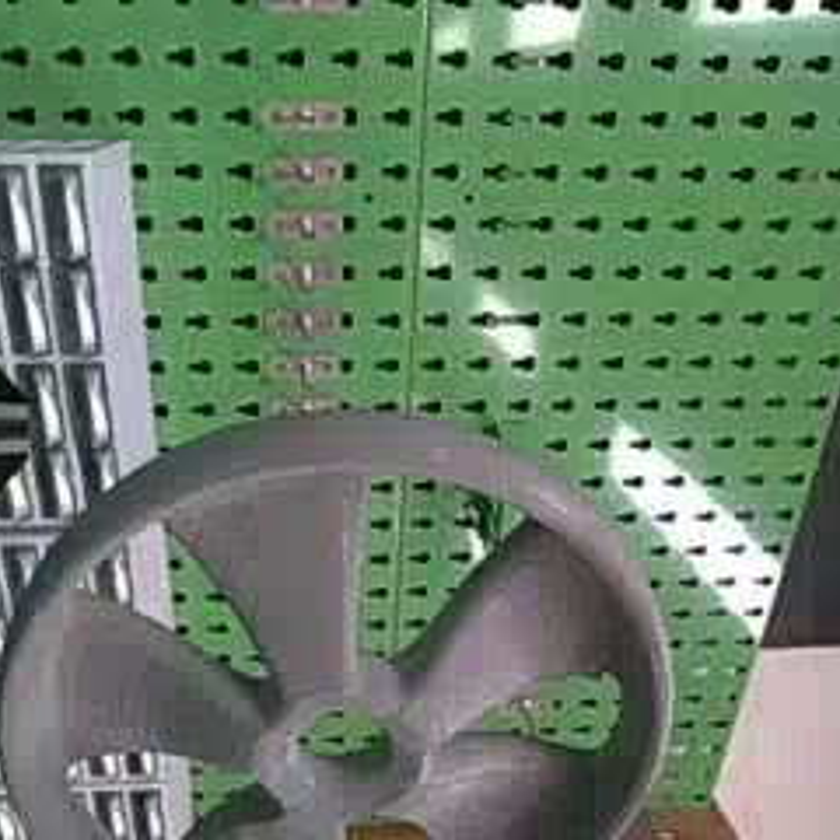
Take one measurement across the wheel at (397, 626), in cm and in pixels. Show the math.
Actual size ≈ 25.8 cm
Edge pixels: (15, 626), (663, 626)
Apparent size = 663 − 15 = 648 px
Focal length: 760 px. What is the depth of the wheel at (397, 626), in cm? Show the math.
Depth = focal length × actual size / apparent size = 760 × 25.8 / 648 = 30.3 cm
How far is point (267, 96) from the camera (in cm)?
69.5
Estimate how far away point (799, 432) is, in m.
0.868
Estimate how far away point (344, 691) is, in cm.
30.4
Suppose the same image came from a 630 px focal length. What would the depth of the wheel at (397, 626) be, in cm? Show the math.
Depth = focal length × actual size / apparent size = 630 × 25.8 / 648 = 25.1 cm
